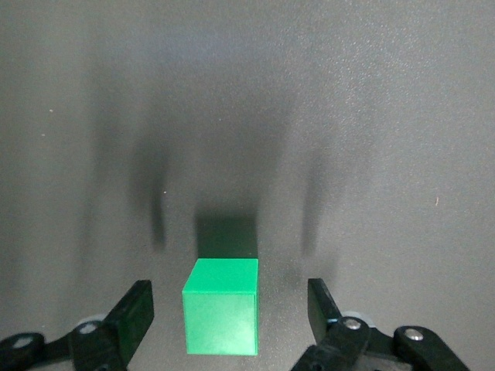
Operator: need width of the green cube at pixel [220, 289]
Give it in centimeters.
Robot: 3.4 cm
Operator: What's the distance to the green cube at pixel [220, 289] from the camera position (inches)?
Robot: 5.4 in
